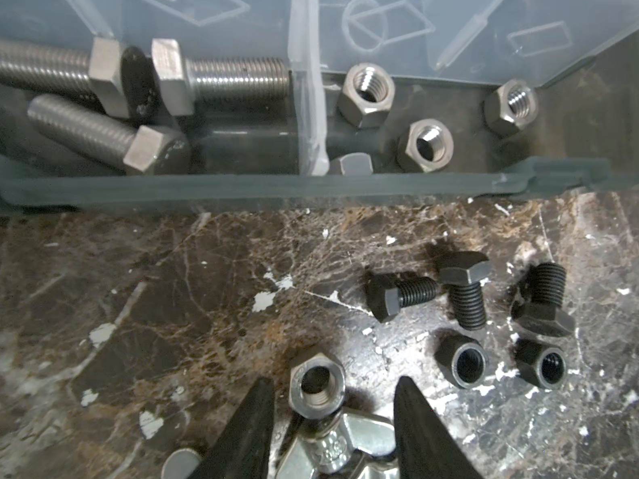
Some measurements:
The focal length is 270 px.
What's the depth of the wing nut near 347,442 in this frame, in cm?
11.3 centimetres
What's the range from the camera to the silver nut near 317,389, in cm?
12.6 centimetres
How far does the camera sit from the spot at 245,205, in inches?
4.8 inches
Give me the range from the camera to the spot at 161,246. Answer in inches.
4.7 inches
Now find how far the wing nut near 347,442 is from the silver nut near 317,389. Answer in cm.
2.3 centimetres
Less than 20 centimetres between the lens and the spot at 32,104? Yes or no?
yes
